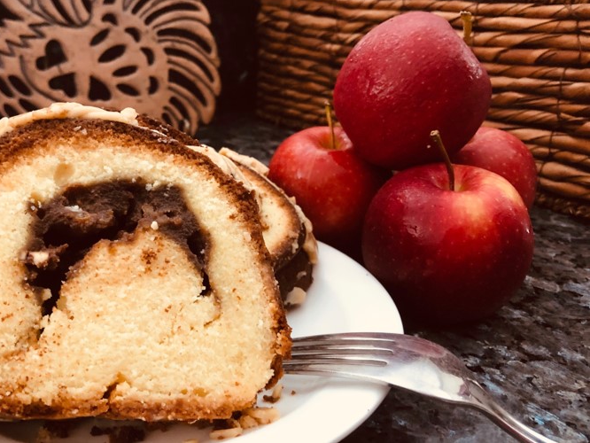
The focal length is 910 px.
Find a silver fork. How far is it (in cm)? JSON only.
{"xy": [403, 370], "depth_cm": 27.0}
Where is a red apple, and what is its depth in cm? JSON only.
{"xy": [447, 243], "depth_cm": 32.6}
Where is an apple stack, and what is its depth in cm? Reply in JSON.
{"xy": [418, 174], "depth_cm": 34.9}
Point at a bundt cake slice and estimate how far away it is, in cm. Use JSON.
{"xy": [93, 279], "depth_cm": 27.4}
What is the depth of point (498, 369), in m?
0.312
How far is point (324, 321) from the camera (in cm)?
31.8
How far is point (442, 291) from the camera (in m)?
0.330
